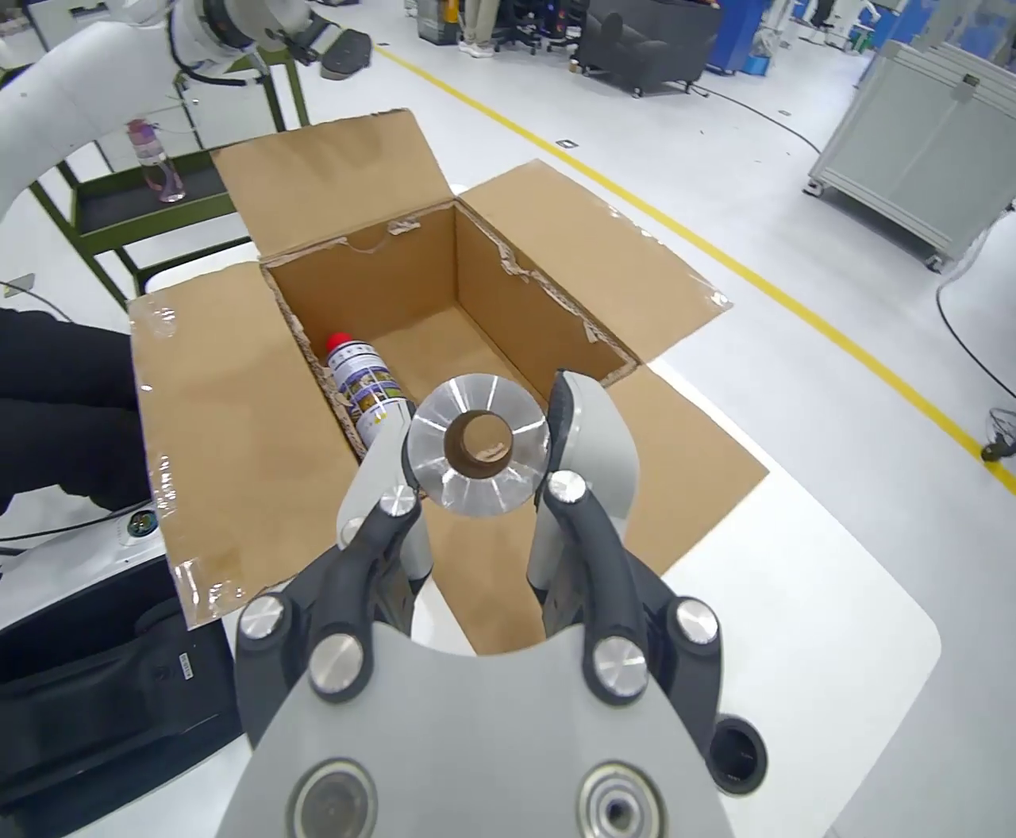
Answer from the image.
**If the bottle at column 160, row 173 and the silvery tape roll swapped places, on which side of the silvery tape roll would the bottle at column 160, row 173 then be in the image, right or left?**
right

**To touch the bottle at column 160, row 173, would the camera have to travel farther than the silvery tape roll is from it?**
yes

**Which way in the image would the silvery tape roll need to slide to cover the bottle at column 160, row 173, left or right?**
left

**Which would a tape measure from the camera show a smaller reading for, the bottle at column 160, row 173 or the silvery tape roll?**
the silvery tape roll

